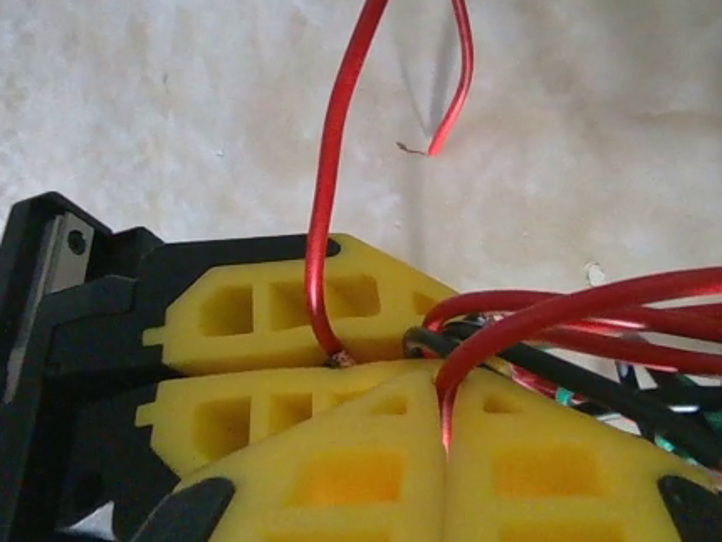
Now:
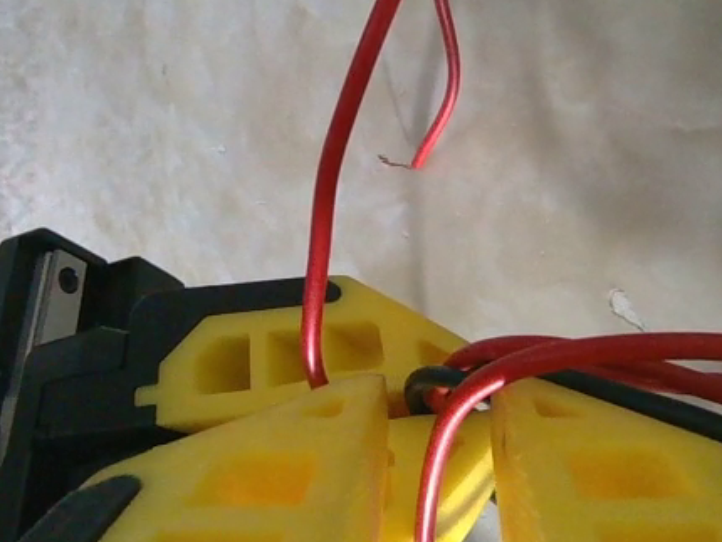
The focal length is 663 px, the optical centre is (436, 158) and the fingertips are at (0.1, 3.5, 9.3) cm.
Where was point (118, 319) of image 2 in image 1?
[125, 271]
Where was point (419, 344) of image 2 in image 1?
[414, 295]
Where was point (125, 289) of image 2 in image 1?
[130, 253]
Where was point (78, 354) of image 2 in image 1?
[87, 299]
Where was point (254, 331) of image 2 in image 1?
[256, 281]
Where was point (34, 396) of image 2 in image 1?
[44, 338]
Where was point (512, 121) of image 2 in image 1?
[499, 114]
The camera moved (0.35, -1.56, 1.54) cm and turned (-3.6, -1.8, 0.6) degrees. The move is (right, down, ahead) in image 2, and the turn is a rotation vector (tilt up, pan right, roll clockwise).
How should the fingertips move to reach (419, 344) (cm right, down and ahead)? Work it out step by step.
In image 1: (414, 295)
Lens distortion: small
With the camera's turn undone = (414, 295) rotated by (3.6, 1.8, -0.6) degrees = (436, 252)
Parallax in y = 252 - 344 = -92 px
Pixels from centre = 252 - 158 = 94 px
Depth = (focal length · move down - pixels from centre · move ahead) / parallax = (663 · (-1.56) - 94 · 1.54) / (-92) = (-1034.28 - 144.76) / (-92) = -1179.04 / (-92) = 12.8 cm
Right of the camera = (x - centre x) · depth / focal length = (419 - 436) · 12.8 / 663 = -0.3 cm
Down from the camera = (y - centre y) · depth / focal length = (344 - 158) · 12.8 / 663 = 3.6 cm
From the fingertips = (right, down, depth) - fingertips = (-0.3, 3.6, 12.8) - (0.1, 3.5, 9.3) = (-0.4, 0.1, 3.5) cm
Between the fingers? no
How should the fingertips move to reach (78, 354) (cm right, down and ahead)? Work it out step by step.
In image 1: (87, 299)
Lens distortion: small
With the camera's turn undone = (87, 299) rotated by (3.6, 1.8, -0.6) degrees = (118, 258)
Parallax in y = 258 - 354 = -96 px
Pixels from centre = 258 - 158 = 100 px
Depth = (focal length · move down - pixels from centre · move ahead) / parallax = (663 · (-1.56) - 100 · 1.54) / (-96) = (-1034.28 - 154) / (-96) = -1188.28 / (-96) = 12.4 cm
Right of the camera = (x - centre x) · depth / focal length = (78 - 436) · 12.4 / 663 = -6.7 cm
Down from the camera = (y - centre y) · depth / focal length = (354 - 158) · 12.4 / 663 = 3.7 cm
From the fingertips = (right, down, depth) - fingertips = (-6.7, 3.7, 12.4) - (0.1, 3.5, 9.3) = (-6.8, 0.2, 3.1) cm
Between the fingers? no
